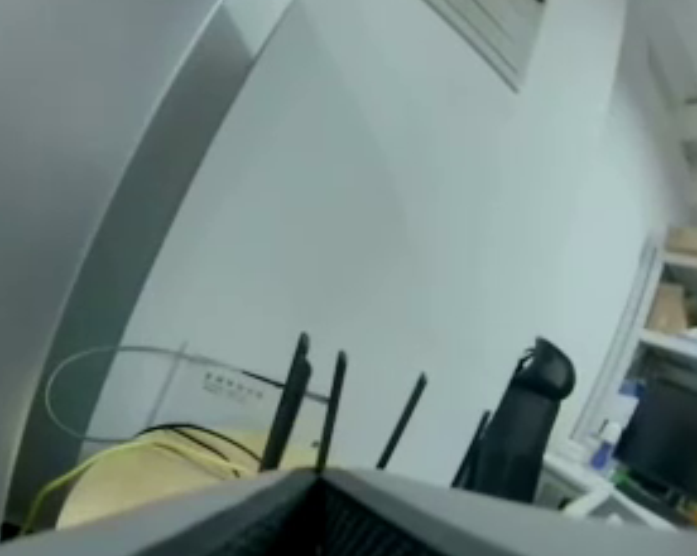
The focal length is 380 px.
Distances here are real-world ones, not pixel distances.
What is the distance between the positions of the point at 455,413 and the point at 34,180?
0.875 metres

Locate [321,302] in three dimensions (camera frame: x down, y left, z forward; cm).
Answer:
(4.1, 4.4, 64.1)

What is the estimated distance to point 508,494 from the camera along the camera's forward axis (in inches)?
39.93

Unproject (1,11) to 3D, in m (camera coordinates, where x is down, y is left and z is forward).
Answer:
(-0.159, 0.195, 0.139)

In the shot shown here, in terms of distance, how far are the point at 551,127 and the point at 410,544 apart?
3.284 feet

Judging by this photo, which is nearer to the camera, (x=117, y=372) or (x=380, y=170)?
(x=117, y=372)

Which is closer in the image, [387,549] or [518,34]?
[387,549]

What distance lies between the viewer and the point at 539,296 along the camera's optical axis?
2.973 ft

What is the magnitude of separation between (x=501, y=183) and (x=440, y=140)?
0.603 ft

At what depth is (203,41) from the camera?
613 millimetres

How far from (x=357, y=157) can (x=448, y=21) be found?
1.175 ft

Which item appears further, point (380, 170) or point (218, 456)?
point (380, 170)

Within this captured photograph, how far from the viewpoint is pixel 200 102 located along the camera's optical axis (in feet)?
2.063

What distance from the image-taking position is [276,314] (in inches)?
23.85

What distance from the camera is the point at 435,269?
0.742m

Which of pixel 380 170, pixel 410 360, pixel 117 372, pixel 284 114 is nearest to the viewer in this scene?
pixel 117 372

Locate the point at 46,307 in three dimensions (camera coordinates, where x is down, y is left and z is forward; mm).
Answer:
(19, 191, 196)

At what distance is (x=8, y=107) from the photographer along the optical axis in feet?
0.517

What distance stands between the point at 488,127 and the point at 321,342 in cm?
55.0

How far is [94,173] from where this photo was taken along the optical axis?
20.0cm

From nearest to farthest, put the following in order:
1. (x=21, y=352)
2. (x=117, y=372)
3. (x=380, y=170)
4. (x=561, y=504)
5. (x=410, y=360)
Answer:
1. (x=21, y=352)
2. (x=117, y=372)
3. (x=380, y=170)
4. (x=410, y=360)
5. (x=561, y=504)

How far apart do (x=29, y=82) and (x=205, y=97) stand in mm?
525

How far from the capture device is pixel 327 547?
9.5 cm
